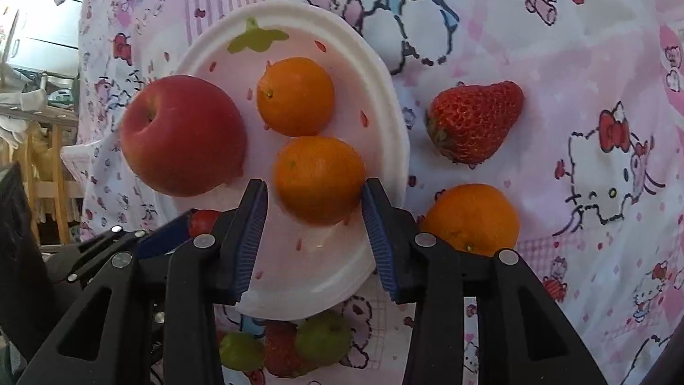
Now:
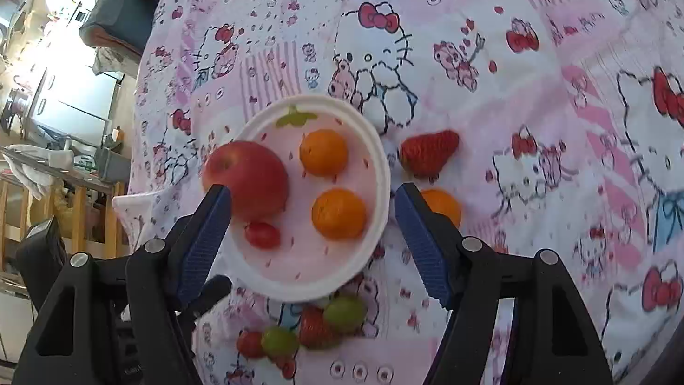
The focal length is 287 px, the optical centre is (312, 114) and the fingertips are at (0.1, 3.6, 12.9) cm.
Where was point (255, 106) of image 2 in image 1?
[202, 22]
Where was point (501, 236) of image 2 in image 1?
[560, 264]
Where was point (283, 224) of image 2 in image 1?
[237, 198]
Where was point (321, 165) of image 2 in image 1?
[290, 118]
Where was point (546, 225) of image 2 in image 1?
[614, 256]
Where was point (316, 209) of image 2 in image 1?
[281, 183]
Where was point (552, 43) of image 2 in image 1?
out of view
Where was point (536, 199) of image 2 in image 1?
[619, 220]
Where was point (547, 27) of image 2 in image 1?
out of view
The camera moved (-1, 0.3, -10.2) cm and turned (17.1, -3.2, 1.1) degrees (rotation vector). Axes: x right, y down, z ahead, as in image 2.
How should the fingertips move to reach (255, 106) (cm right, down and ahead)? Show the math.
Same point in image 1: (202, 22)
Lens distortion: too large to triangulate
Estimated depth: about 33.0 cm
Right of the camera: about -6.7 cm
Down from the camera: about -1.0 cm
From the fingertips = (right, down, depth) - fingertips = (-6.7, -1.0, 33.0) - (0.1, 3.6, 12.9) = (-6.8, -4.6, 20.1) cm
Between the fingers? no
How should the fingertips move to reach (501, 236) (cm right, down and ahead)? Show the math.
Same point in image 1: (560, 264)
Lens distortion: too large to triangulate
Estimated depth: about 15.2 cm
Right of the camera: about 12.9 cm
Down from the camera: about 8.4 cm
From the fingertips = (right, down, depth) - fingertips = (12.9, 8.4, 15.2) - (0.1, 3.6, 12.9) = (12.8, 4.8, 2.3) cm
Between the fingers? no
